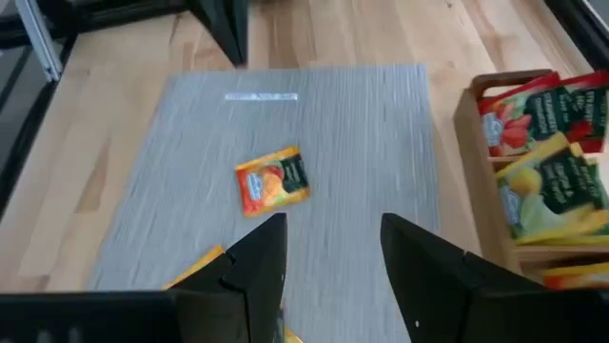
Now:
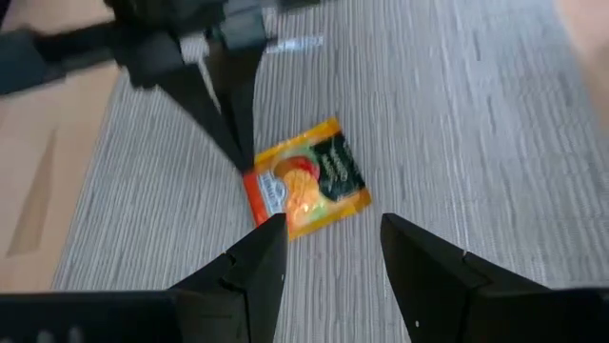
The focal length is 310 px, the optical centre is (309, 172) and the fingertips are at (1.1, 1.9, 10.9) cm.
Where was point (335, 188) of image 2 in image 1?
[291, 186]
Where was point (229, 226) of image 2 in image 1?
[226, 203]
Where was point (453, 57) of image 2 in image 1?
[370, 118]
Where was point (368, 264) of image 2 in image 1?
[306, 230]
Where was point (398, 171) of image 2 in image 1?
[328, 179]
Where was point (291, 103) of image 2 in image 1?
[272, 132]
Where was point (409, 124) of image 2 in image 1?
[339, 153]
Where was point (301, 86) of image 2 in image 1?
[279, 122]
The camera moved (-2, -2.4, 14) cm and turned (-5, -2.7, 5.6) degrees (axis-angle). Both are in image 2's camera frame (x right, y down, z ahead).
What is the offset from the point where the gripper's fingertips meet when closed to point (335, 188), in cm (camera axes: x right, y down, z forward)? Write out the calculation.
In image 1: (291, 186)
Lens distortion: small
With the camera's turn undone = (291, 186) rotated by (5, 2.7, -5.6) degrees = (306, 160)
Parallax in x = 306 - 335 = -29 px
Pixels from centre = 306 - 309 = -3 px
Depth = (focal length · move right - pixels from centre · move ahead) / parallax = (310 · (-2) - (-3) · 14) / (-29) = (-620 - (-42)) / (-29) = -578 / (-29) = 19.9 cm
Right of the camera = (x - centre x) · depth / focal length = (335 - 309) · 19.9 / 310 = 1.7 cm
Down from the camera = (y - centre y) · depth / focal length = (188 - 172) · 19.9 / 310 = 1.0 cm
From the fingertips = (right, down, depth) - fingertips = (1.7, 1.0, 19.9) - (1.1, 1.9, 10.9) = (0.6, -0.9, 9.0) cm
Between the fingers? no
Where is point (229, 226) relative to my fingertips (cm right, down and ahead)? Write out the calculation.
In image 1: (226, 203)
Lens distortion: small
With the camera's turn undone = (226, 203) rotated by (5, 2.7, -5.6) degrees = (244, 183)
Parallax in y = 183 - 226 = -43 px
Pixels from centre = 183 - 172 = 11 px
Depth = (focal length · move down - pixels from centre · move ahead) / parallax = (310 · (-2.4) - 11 · 14) / (-43) = (-744 - 154) / (-43) = -898 / (-43) = 20.9 cm
Right of the camera = (x - centre x) · depth / focal length = (229 - 309) · 20.9 / 310 = -5.4 cm
Down from the camera = (y - centre y) · depth / focal length = (226 - 172) · 20.9 / 310 = 3.6 cm
From the fingertips = (right, down, depth) - fingertips = (-5.4, 3.6, 20.9) - (1.1, 1.9, 10.9) = (-6.5, 1.7, 10.0) cm
Between the fingers? no
